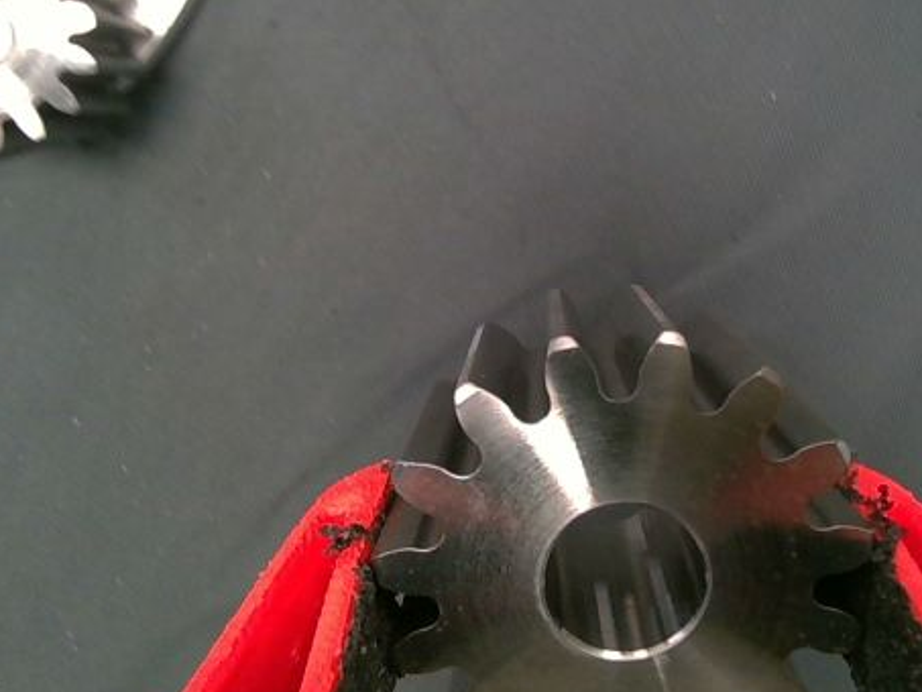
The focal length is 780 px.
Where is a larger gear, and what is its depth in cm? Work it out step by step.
Pixel: (589, 503)
Edge pixels: (418, 432), (790, 663)
Span in pixels = √((790 − 418)² + (663 − 432)²) = 438 px
Actual span ≈ 4.4 cm
Depth = focal length × actual span ÷ span in pixels = 780 × 4.4 ÷ 438 = 7.8 cm
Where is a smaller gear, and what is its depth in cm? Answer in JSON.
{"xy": [7, 25], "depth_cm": 14.1}
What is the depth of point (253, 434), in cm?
19.4
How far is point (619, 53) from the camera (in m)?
0.188
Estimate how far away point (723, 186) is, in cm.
19.6
